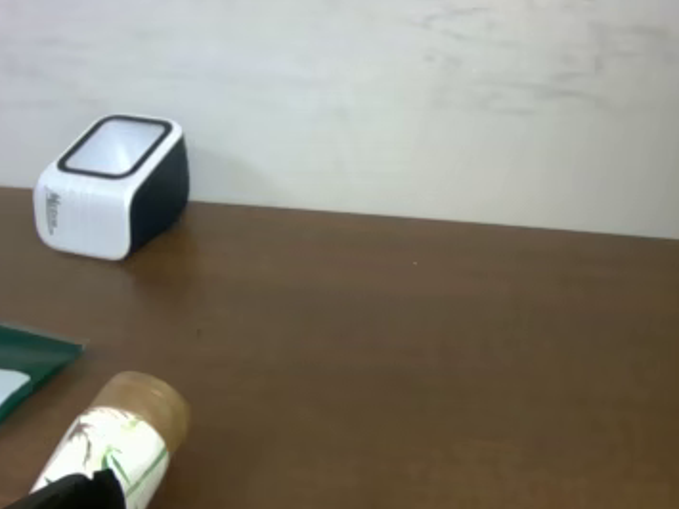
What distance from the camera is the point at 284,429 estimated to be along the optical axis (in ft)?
1.161

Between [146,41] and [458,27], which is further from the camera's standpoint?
[146,41]

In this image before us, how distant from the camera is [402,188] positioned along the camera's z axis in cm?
62.0

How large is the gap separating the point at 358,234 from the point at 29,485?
351mm

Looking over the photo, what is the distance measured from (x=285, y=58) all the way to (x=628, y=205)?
0.357 metres

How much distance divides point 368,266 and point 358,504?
25.6 cm

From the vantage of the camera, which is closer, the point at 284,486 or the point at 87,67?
the point at 284,486

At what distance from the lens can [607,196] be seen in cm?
59.0

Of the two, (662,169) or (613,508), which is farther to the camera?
(662,169)

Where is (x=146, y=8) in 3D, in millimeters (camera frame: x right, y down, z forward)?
(-169, -218, 584)

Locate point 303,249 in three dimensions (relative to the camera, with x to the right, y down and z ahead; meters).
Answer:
(-0.030, -0.004, 0.563)

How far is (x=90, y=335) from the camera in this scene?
43.9 centimetres

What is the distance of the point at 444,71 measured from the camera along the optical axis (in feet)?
1.853

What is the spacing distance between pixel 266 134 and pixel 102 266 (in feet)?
0.648

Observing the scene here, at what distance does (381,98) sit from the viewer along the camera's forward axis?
585mm

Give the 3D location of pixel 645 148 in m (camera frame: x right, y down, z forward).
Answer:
(0.289, -0.101, 0.563)

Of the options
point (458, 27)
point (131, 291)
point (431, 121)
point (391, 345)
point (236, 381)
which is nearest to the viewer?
point (236, 381)

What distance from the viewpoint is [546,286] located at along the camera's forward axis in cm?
50.8

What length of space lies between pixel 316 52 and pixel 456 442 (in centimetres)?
38.1

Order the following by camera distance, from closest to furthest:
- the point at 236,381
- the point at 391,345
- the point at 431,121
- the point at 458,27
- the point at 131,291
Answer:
the point at 236,381, the point at 391,345, the point at 131,291, the point at 458,27, the point at 431,121

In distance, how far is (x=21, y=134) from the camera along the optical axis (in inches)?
25.94

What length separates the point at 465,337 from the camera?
43.9 cm

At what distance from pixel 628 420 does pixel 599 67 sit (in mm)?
329
